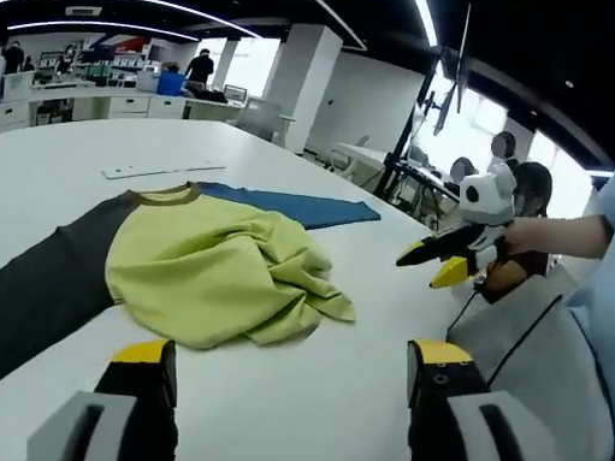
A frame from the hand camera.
So how far away from us is point 289,140 in this picture (mm)? Number only.
Answer:
4270
Range to point 152,151 (mm)? Number only.
Answer:
516
What is the distance between the camera and point 359,347 (mm)? Number only.
Answer:
251
